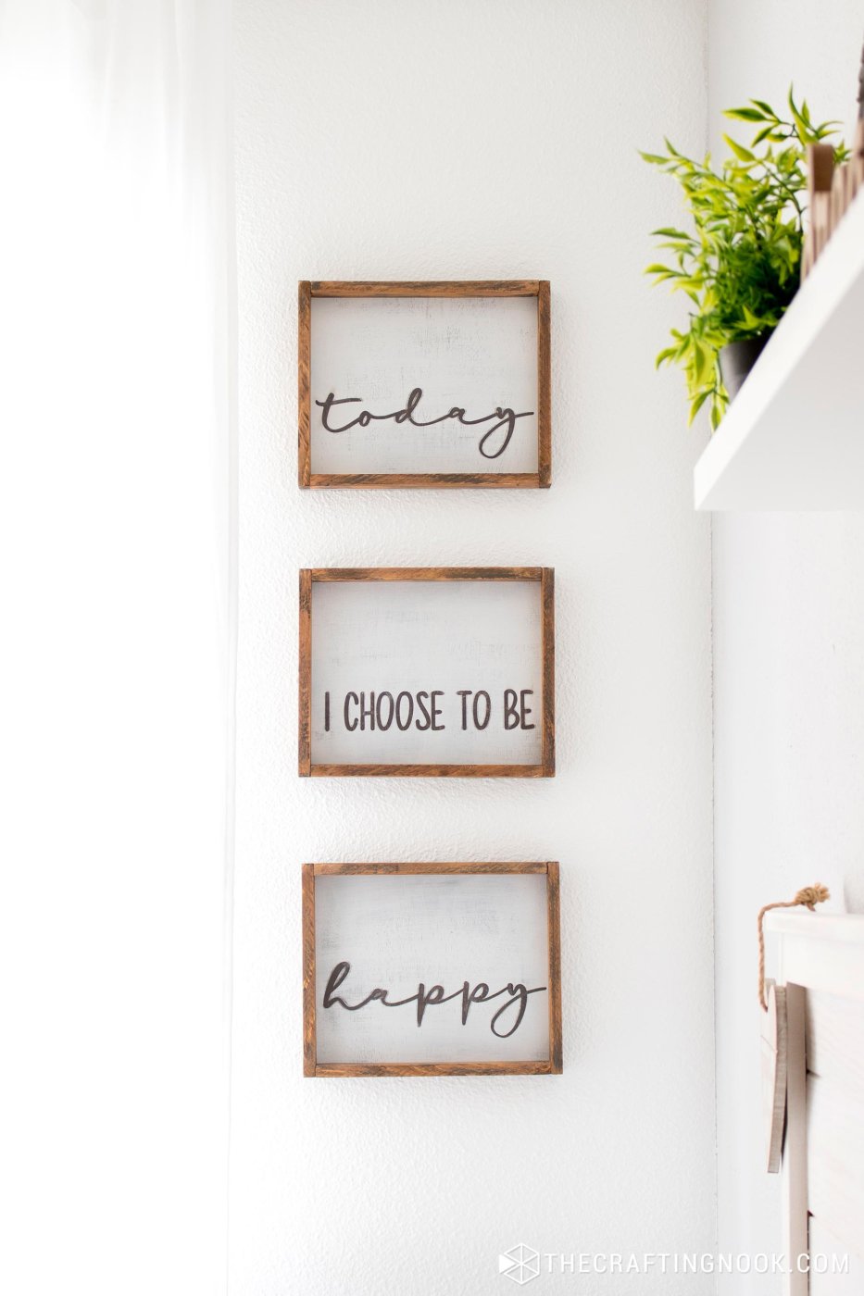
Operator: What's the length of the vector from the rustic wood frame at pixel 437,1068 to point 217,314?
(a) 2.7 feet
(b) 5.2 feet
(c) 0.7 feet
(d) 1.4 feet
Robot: (a) 2.7 feet
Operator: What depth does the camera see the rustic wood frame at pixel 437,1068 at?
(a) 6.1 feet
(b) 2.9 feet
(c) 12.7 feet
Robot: (a) 6.1 feet
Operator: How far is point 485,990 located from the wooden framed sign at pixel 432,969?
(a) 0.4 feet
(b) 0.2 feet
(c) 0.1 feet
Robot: (b) 0.2 feet
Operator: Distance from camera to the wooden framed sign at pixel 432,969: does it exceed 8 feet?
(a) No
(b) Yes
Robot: (a) No
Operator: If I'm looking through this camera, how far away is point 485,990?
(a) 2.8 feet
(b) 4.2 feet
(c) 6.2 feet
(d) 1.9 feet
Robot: (c) 6.2 feet
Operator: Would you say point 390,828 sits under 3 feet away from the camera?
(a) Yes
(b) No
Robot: (b) No
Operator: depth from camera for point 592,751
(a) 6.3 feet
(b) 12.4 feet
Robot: (a) 6.3 feet
